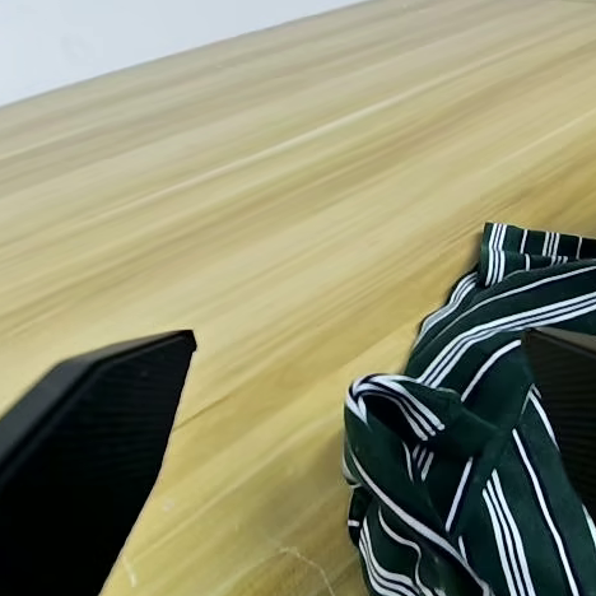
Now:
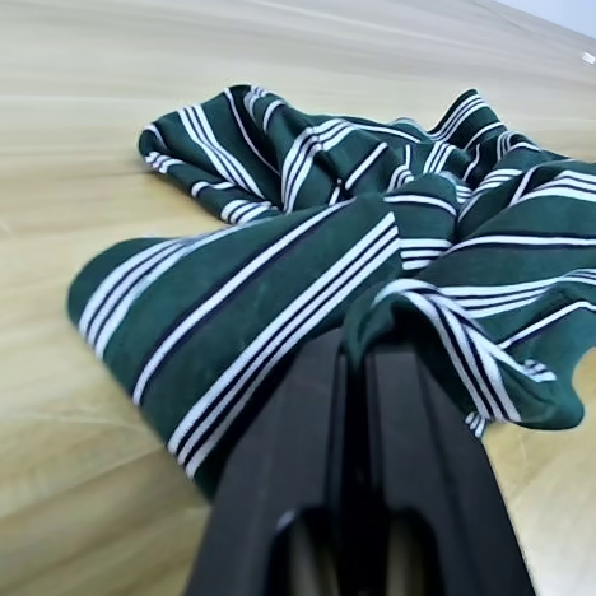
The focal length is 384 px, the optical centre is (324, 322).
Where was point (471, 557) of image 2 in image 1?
on the gripper
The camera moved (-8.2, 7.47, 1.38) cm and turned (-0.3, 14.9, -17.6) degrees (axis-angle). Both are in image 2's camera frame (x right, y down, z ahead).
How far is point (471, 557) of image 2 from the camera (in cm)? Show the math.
Same point in image 1: it moves with the camera, so can't triangulate
Depth by eye ≈ 4.8 cm
